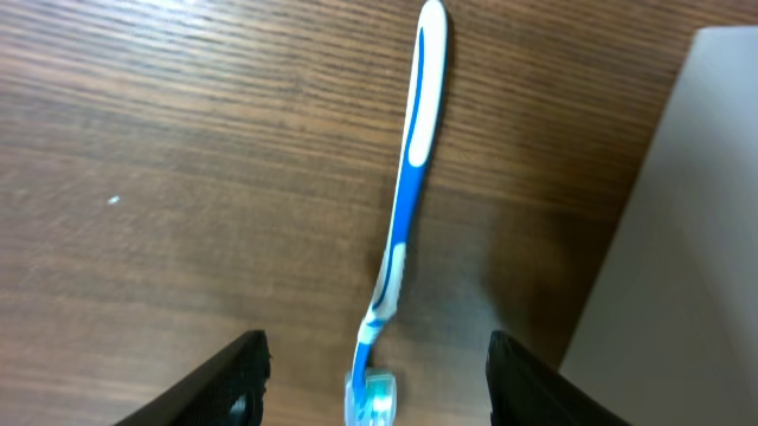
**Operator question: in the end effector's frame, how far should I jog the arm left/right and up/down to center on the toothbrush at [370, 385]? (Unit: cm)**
0.4 cm to the left; 8.1 cm down

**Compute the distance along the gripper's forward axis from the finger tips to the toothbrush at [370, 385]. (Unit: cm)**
About 5.7 cm

